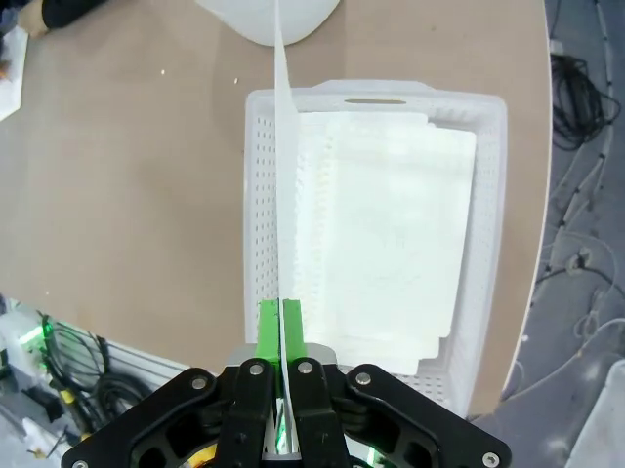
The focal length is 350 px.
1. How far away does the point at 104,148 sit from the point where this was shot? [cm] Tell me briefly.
The point at 104,148 lies at roughly 41.3 cm from the camera.
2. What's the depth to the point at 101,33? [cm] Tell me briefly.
The point at 101,33 has a depth from the camera of 38.7 cm.
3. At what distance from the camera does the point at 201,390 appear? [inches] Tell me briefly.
Along the camera's viewing axis, the point at 201,390 is 3.6 in out.
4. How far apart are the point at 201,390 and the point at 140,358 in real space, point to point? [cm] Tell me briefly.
Taking depth into account, the point at 201,390 and the point at 140,358 are 67.1 cm apart.
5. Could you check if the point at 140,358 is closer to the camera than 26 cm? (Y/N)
N
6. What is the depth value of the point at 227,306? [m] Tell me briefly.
From the lens, the point at 227,306 is about 0.407 m away.
